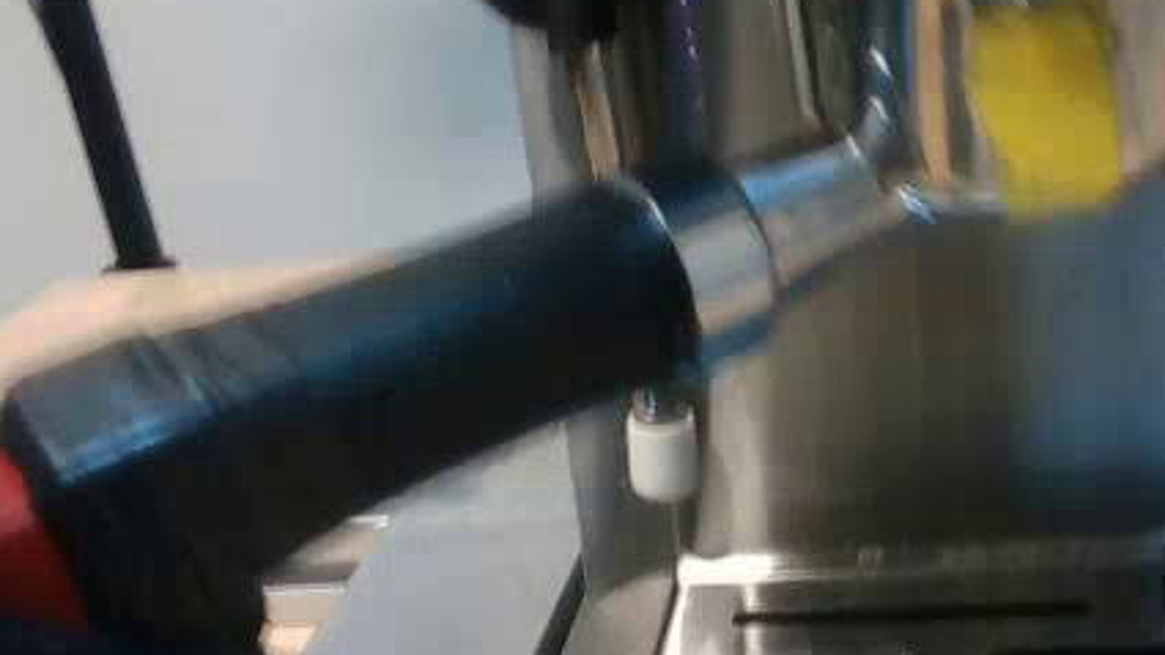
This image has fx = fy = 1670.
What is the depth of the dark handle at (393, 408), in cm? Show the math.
True size ≈ 7.5 cm
Endpoints: (58, 541), (688, 293)
Size in pixels = √((688 - 58)² + (541 - 293)²) = 677 px
Distance = focal length × true size / size in pixels = 1670 × 7.5 / 677 = 18.5 cm
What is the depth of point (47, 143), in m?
1.05
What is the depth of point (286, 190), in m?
0.97
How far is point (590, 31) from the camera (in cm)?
27.8
